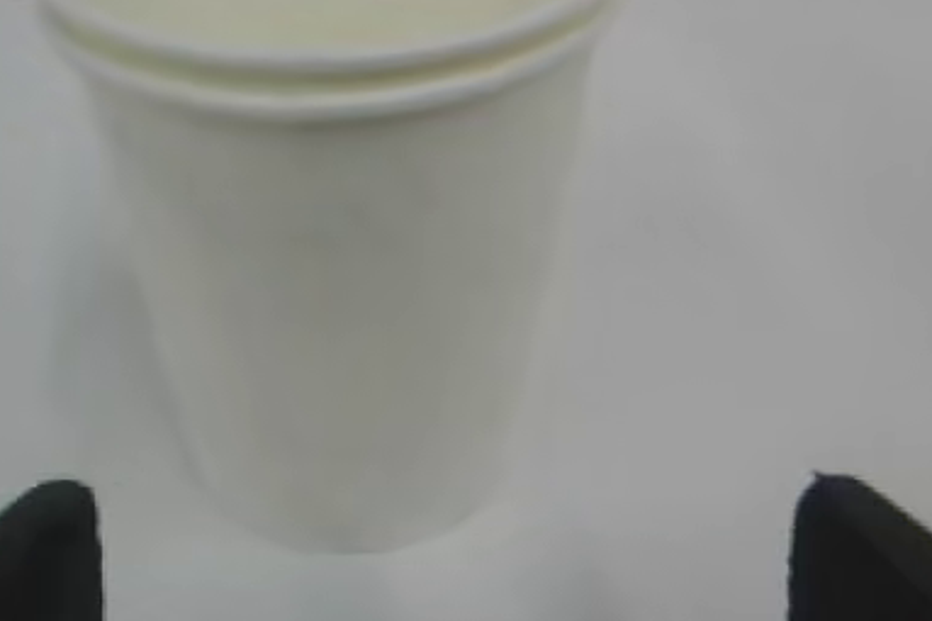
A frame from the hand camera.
| fingertip distance (the cup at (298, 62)) | 5.3 cm |
